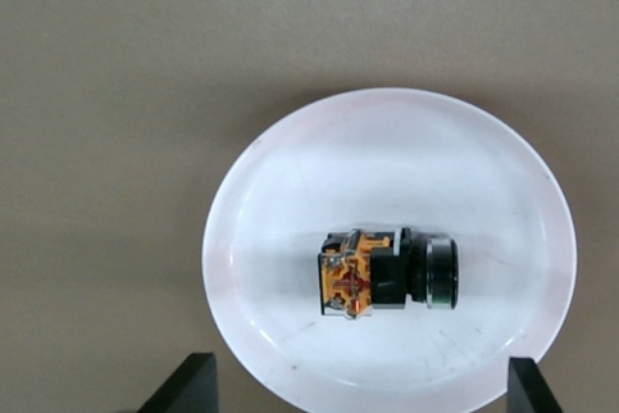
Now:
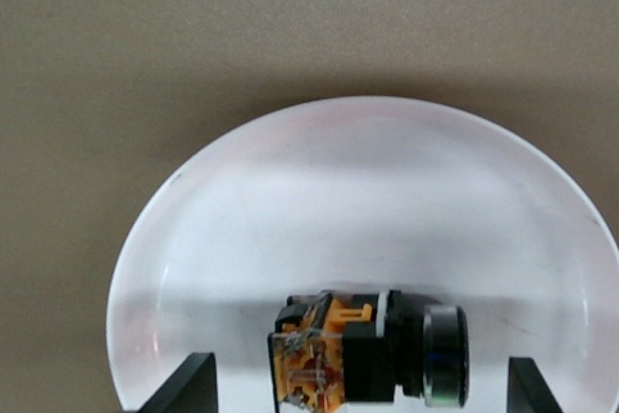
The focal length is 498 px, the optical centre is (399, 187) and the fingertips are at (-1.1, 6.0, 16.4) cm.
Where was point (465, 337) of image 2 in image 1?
[456, 260]
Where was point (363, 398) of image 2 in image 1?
[383, 301]
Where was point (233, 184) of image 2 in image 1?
[292, 150]
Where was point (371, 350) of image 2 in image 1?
[390, 266]
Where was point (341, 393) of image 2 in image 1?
[368, 296]
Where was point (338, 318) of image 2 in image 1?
[366, 246]
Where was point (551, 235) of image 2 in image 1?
[519, 189]
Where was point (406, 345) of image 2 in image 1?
[415, 264]
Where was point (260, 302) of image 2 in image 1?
[308, 237]
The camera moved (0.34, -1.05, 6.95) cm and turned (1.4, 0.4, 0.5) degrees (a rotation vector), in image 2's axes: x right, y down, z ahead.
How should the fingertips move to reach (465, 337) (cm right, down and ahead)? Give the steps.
In image 1: (456, 260)
Lens distortion: small
With the camera's turn undone = (456, 260) rotated by (-1.4, -0.4, -0.5) degrees = (453, 272)
Shift in y = 272 - 337 = -65 px
Pixels from centre = 272 - 187 = 85 px
Depth = (focal length · move down - pixels from centre · move ahead) / shift = (498 · (-1.05) - 85 · 6.95) / (-65) = (-522.9 - 590.75) / (-65) = -1113.65 / (-65) = 17.1 cm
Right of the camera = (x - centre x) · depth / focal length = (465 - 399) · 17.1 / 498 = 2.3 cm
Down from the camera = (y - centre y) · depth / focal length = (337 - 187) · 17.1 / 498 = 5.2 cm
Offset = (right, down, depth) - fingertips = (2.3, 5.2, 17.1) - (-1.1, 6.0, 16.4) = (3.4, -0.8, 0.7) cm
Would closing now pinch that exact spot? maybe
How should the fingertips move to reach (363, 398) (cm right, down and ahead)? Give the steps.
In image 1: (383, 301)
Lens distortion: small
With the camera's turn undone = (383, 301) rotated by (-1.4, -0.4, -0.5) degrees = (380, 314)
Shift in y = 314 - 398 = -84 px
Pixels from centre = 314 - 187 = 127 px
Depth = (focal length · move down - pixels from centre · move ahead) / shift = (498 · (-1.05) - 127 · 6.95) / (-84) = (-522.9 - 882.65) / (-84) = -1405.55 / (-84) = 16.7 cm
Right of the camera = (x - centre x) · depth / focal length = (363 - 399) · 16.7 / 498 = -1.2 cm
Down from the camera = (y - centre y) · depth / focal length = (398 - 187) · 16.7 / 498 = 7.1 cm
Offset = (right, down, depth) - fingertips = (-1.2, 7.1, 16.7) - (-1.1, 6.0, 16.4) = (-0.1, 1.1, 0.3) cm
Would closing now pinch that exact spot? maybe
